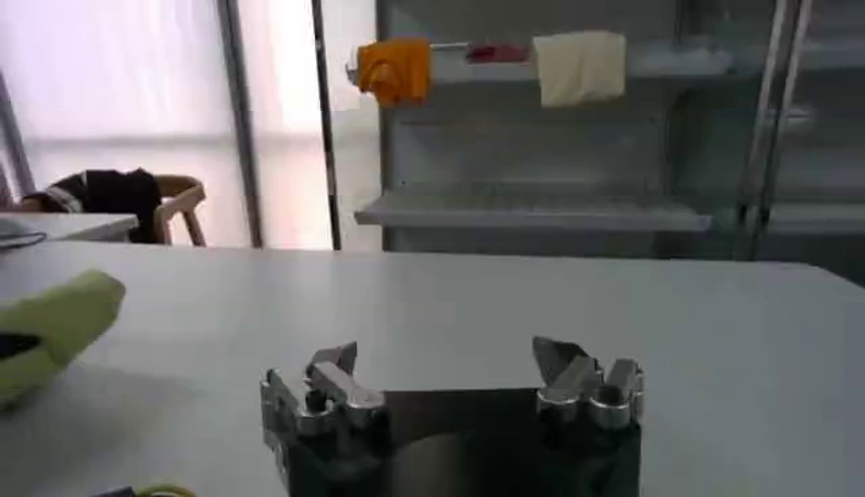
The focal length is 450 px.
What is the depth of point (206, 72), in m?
1.83
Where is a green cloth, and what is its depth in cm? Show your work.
Location: (68, 315)
Endpoints: (35, 296), (69, 360)
Size in the image = sqrt((69 - 35)**2 + (360 - 296)**2) = 72 px
True size ~ 5.0 cm
Distance from the camera = focal length * true size / size in the image = 450 * 5.0 / 72 = 31.2 cm
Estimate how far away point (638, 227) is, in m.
1.10
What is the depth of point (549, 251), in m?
1.50
